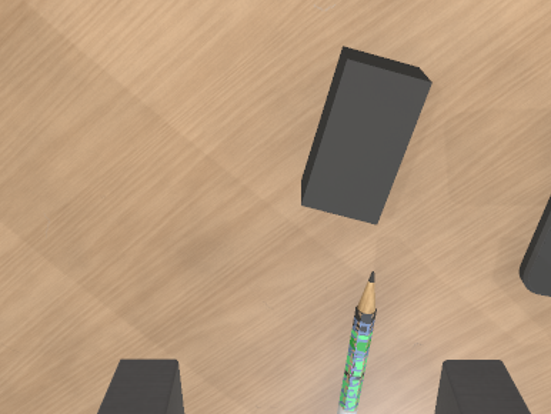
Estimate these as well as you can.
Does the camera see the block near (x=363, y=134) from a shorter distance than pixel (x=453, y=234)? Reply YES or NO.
YES
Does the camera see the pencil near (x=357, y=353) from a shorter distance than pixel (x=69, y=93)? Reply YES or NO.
NO
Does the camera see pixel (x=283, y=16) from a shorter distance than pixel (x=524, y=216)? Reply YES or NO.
YES
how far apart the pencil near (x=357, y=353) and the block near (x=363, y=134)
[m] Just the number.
0.112
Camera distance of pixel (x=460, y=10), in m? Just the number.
0.201
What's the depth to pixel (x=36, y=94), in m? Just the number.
0.222
